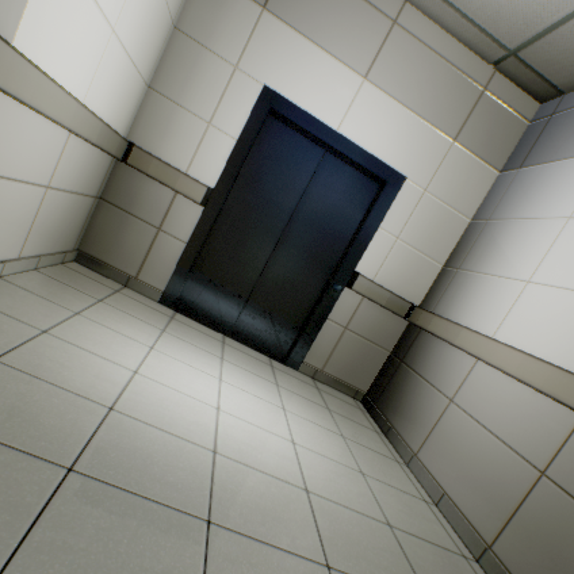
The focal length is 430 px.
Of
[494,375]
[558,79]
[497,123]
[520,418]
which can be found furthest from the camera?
[497,123]

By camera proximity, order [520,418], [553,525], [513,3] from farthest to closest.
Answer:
[513,3], [520,418], [553,525]

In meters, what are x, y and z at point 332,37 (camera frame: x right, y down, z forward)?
(0.39, -2.07, 4.00)

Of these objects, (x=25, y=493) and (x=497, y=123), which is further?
(x=497, y=123)

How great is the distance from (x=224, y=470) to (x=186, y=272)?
8.20ft

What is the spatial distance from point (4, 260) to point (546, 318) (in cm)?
339

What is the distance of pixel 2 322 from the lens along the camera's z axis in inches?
83.4

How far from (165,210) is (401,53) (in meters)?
2.47

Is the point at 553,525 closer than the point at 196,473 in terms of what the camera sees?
No

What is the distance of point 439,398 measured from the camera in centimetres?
329

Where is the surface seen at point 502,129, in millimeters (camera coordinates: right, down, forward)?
(2015, -1431, 4273)

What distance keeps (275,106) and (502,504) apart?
11.4 ft

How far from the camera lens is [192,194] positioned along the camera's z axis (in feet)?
13.0

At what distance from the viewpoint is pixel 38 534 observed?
1.07 meters

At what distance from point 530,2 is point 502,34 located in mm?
427

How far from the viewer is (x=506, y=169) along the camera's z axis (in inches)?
166

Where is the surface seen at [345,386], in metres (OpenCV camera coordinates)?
(0.61, 1.05, 4.39)

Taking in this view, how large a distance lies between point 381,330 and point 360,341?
0.77 ft

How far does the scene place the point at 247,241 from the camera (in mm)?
4220

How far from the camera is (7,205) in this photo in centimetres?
244

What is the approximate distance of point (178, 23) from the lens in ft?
12.6

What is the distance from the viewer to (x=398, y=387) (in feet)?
12.8

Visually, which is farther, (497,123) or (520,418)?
(497,123)
